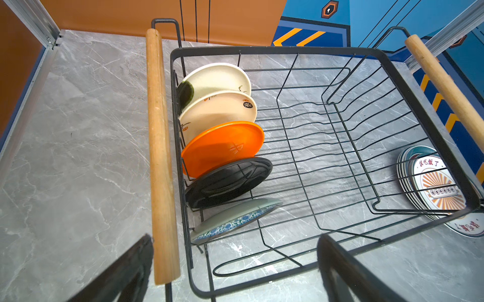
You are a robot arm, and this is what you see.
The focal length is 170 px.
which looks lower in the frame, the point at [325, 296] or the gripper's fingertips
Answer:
The point at [325, 296] is lower in the frame.
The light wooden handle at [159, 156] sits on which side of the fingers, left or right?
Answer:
Left, I think.
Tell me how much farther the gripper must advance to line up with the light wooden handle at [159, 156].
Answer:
Looks like 0.072 m.
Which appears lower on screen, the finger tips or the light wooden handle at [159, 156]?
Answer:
The finger tips are lower in the picture.
